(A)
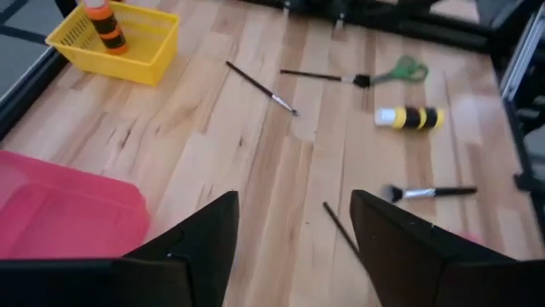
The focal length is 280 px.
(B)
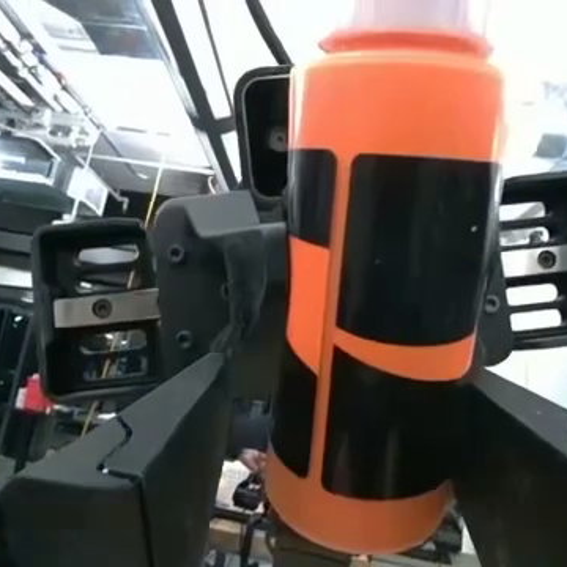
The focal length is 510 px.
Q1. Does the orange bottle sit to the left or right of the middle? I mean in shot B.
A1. Right

